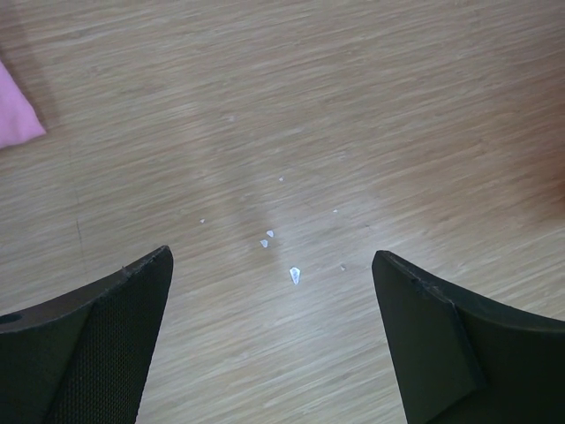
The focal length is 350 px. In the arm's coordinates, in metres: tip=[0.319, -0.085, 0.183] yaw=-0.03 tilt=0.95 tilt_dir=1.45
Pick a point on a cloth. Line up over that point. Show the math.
Cloth: pixel (20, 125)
Where the gripper would land: (252, 246)
Gap right in the picture ≈ -0.180 m
Gap up in the picture ≈ 0.093 m
Picture right, in the arm's axes = (cos(yaw), sin(yaw)) = (cos(-0.03), sin(-0.03)) = (1.000, -0.030)
Picture up, in the arm's axes = (-sin(yaw), cos(yaw)) = (0.030, 1.000)
Move = gap right * picture right + gap up * picture up = -0.180 * (1.000, -0.030) + 0.093 * (0.030, 1.000) = (-0.177, 0.098) m
Goal = tip + move = (0.319, -0.085) + (-0.177, 0.098) = (0.142, 0.013) m
Length of the move = sqrt((-0.177)^2 + 0.098^2) = 0.202 m
Already lined up (within 0.02 m)? 0.202 >= 0.02, so no
